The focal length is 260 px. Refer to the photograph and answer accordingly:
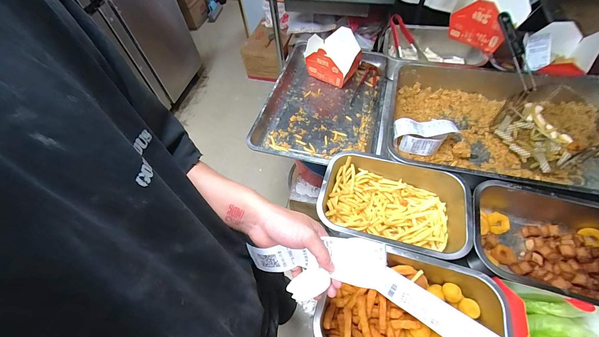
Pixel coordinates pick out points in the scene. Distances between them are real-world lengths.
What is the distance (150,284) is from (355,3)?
1.578 m

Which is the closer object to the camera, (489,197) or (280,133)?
(489,197)

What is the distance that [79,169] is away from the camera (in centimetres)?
18.3

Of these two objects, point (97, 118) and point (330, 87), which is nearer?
point (97, 118)

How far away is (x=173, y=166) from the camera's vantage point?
30.8 centimetres

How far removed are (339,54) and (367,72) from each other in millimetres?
135

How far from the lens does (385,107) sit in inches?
33.54

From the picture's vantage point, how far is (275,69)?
6.868 feet

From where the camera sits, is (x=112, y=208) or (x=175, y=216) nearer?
(x=112, y=208)

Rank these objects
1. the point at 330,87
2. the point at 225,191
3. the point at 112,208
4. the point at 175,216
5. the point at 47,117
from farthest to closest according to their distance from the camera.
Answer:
the point at 330,87, the point at 225,191, the point at 175,216, the point at 112,208, the point at 47,117

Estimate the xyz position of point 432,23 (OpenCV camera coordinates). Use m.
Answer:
(0.473, -0.516, 0.923)

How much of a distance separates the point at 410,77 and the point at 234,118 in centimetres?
162.6

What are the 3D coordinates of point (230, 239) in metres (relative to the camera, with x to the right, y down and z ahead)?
(-0.100, 0.102, 0.375)

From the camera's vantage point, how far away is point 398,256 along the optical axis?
51.8 centimetres

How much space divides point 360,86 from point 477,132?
0.427m

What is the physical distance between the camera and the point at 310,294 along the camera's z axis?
1.125ft

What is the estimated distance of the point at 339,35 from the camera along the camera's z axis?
974 mm

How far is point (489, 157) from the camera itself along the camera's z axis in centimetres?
71.3

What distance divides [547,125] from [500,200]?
31.0 cm

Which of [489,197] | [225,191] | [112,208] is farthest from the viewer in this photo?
[489,197]

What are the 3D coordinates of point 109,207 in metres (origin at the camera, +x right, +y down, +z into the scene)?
(-0.147, 0.030, 0.201)

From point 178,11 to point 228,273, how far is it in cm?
241.3

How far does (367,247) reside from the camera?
0.334 m
